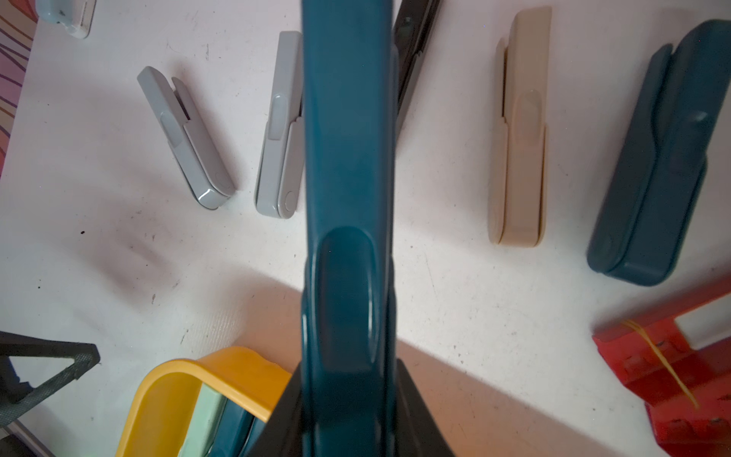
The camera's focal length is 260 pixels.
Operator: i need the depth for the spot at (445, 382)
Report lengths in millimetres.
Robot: 204 mm
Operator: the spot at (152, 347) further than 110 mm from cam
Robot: yes
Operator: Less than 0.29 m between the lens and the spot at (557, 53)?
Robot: yes
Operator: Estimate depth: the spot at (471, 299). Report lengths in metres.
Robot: 0.201 m
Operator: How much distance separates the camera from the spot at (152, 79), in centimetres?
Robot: 24.5 cm
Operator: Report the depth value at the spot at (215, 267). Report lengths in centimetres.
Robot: 26.1 cm
